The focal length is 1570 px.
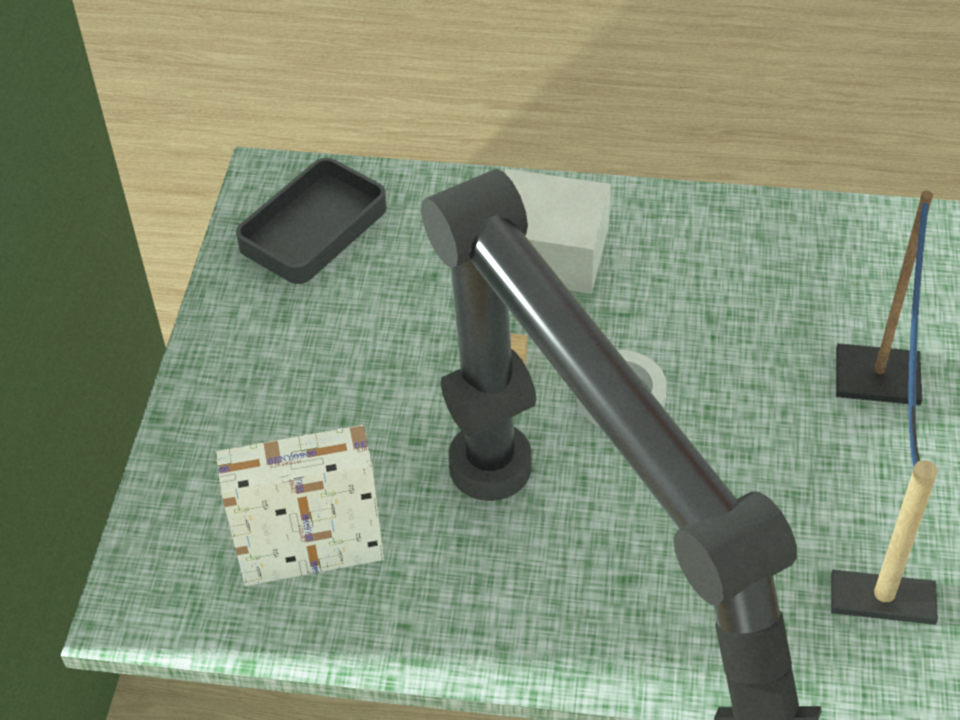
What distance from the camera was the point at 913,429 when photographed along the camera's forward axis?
163.2 centimetres

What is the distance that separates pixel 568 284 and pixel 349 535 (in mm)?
494

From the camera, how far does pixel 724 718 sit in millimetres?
1447

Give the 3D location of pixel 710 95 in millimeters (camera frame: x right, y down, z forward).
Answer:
(503, -578, 3419)

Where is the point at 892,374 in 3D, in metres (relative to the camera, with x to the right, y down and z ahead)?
(0.505, 0.018, 1.917)

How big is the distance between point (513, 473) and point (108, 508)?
0.86 metres

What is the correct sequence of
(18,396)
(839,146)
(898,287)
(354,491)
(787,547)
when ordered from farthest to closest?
(839,146) → (18,396) → (898,287) → (354,491) → (787,547)

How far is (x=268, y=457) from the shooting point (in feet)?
5.40

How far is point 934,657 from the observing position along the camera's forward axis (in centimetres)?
168.3

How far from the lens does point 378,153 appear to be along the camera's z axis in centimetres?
332.1

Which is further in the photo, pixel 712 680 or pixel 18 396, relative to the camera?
pixel 18 396

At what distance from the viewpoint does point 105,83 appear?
3.49 m

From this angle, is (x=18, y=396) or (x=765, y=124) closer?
(x=18, y=396)

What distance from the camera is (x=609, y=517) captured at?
1.81m

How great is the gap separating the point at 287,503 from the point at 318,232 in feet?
1.83

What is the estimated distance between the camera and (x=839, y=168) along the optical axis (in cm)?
326.2

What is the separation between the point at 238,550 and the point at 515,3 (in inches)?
87.61
